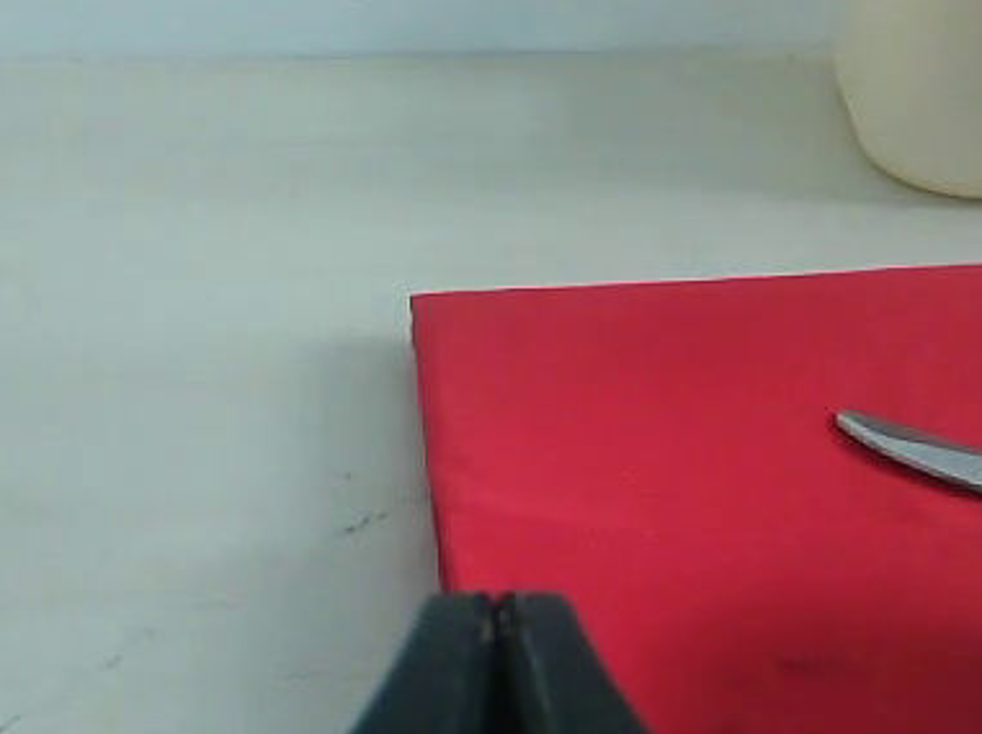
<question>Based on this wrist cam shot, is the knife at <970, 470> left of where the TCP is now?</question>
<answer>no</answer>
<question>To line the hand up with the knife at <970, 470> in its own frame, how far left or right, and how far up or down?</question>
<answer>right 136 millimetres, then down 89 millimetres</answer>
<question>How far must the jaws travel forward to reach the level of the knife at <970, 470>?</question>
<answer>229 millimetres</answer>
